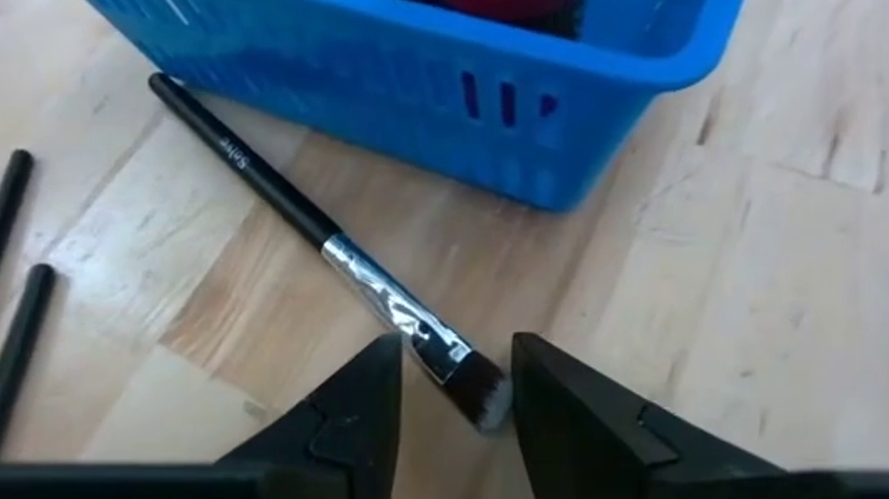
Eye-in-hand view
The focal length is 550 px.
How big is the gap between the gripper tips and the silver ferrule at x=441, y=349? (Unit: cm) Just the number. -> 1.3
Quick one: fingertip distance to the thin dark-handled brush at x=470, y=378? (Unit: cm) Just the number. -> 1.4
